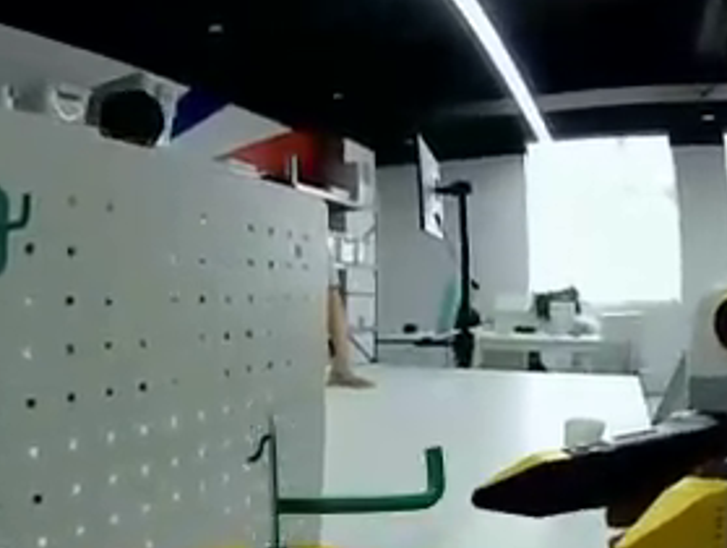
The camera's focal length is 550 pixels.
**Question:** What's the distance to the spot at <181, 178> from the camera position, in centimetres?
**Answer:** 33.1 centimetres

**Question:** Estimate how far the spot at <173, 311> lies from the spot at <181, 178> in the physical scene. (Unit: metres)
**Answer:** 0.084 metres

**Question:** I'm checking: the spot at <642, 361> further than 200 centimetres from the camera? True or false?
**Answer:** true

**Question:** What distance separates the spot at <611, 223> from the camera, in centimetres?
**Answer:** 516.7 centimetres

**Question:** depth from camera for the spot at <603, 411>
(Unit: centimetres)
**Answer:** 126.2 centimetres

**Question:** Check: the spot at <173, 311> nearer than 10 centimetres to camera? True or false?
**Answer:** false

